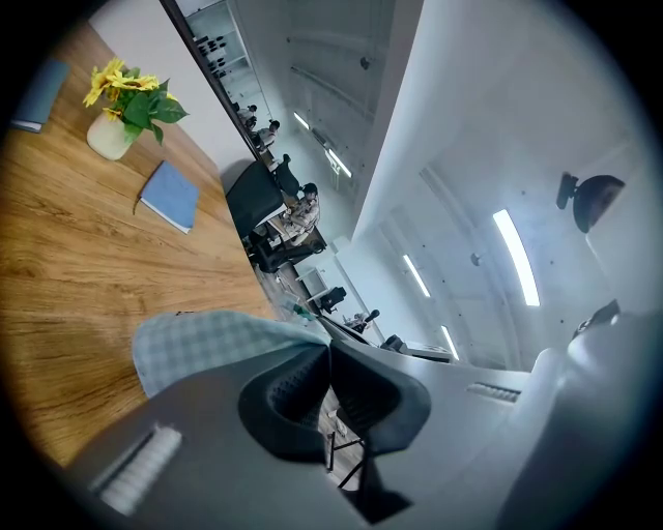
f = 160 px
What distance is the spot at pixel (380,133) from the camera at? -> 1.30 meters
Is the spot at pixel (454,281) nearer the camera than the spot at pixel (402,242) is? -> yes
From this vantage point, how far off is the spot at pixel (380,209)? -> 3.47 meters
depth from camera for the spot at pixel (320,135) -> 4.06 meters
